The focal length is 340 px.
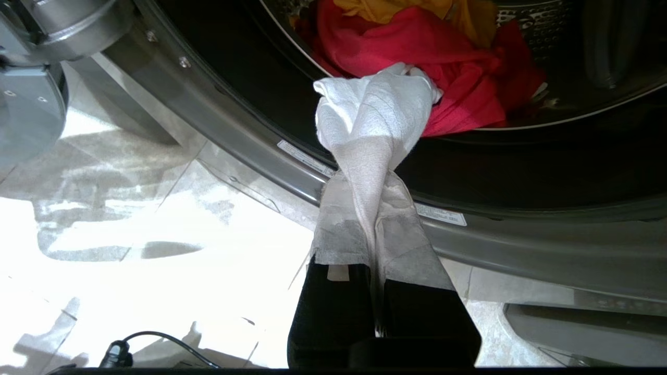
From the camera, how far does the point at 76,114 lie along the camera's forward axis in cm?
81.0

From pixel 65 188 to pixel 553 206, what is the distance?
3.045 feet

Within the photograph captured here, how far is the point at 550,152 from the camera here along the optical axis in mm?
313

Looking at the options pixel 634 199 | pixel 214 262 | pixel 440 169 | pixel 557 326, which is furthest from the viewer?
pixel 214 262

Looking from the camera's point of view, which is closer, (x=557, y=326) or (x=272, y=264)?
(x=557, y=326)

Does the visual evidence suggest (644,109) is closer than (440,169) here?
Yes

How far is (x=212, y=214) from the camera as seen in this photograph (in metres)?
0.75

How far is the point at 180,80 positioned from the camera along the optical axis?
1.241 feet

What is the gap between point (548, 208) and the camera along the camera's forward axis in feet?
0.90

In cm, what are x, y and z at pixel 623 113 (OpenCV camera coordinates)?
(23.9, -6.2, 27.5)

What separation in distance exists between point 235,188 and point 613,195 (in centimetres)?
67.5

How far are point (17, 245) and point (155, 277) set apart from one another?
12.28 inches

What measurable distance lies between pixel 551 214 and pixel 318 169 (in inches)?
10.64

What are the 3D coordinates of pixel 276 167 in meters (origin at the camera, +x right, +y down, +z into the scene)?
(-0.078, -0.028, 0.454)

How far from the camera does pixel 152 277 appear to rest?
27.94 inches

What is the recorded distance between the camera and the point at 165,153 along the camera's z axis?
785 millimetres

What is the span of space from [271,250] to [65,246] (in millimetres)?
445

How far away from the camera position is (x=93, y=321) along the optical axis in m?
0.69

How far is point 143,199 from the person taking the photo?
2.476 feet

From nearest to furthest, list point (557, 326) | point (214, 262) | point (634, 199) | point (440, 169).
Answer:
point (634, 199) → point (440, 169) → point (557, 326) → point (214, 262)

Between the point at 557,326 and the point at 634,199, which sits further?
the point at 557,326

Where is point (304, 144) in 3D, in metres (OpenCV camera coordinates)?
(-0.034, -0.050, 0.383)

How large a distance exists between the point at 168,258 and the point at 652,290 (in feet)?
2.51
